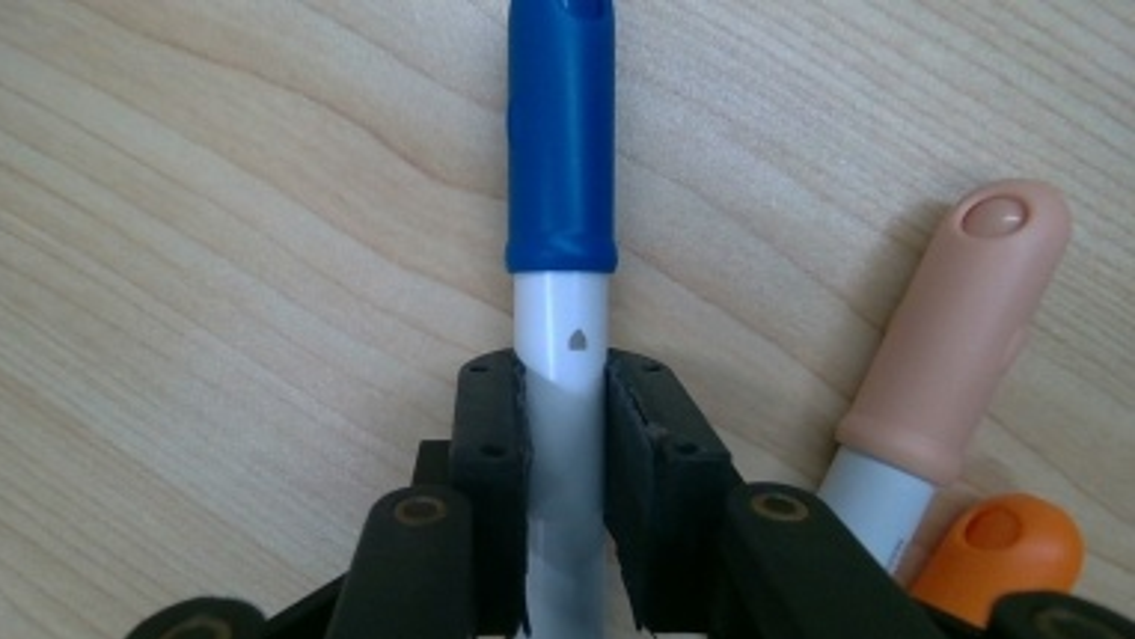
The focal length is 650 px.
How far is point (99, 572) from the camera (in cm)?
11.3
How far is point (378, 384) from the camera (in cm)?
11.0
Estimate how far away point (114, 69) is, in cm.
10.8
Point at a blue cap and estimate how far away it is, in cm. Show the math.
Pixel: (563, 135)
Edges: (509, 136), (613, 136)
Size in the image = 613 - 509 = 104 px
Physical size ≈ 1.3 cm
Depth = focal length × physical size / size in the image = 650 × 1.3 / 104 = 8.1 cm
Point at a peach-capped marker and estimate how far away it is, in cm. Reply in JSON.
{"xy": [967, 319], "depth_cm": 9.3}
